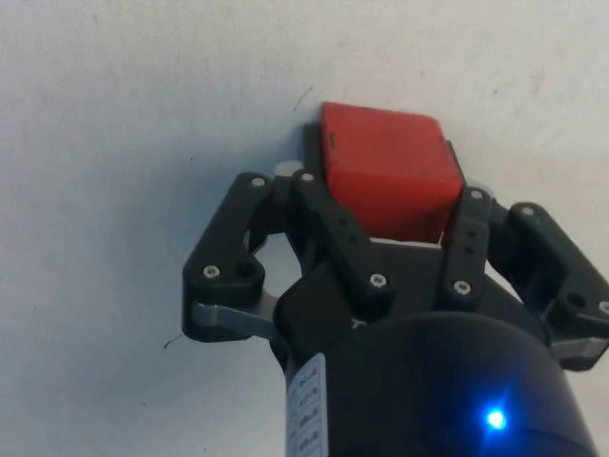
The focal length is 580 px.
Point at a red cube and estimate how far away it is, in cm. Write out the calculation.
Location: (386, 171)
Edge pixels: (324, 165), (462, 184)
Span in pixels = sqrt((462 - 324)^2 + (184 - 165)^2) = 139 px
True span: about 4.8 cm
Depth = focal length * true span / span in pixels = 580 * 4.8 / 139 = 20.0 cm
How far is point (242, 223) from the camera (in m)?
0.18
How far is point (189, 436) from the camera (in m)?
0.41
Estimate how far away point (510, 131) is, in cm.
26.0
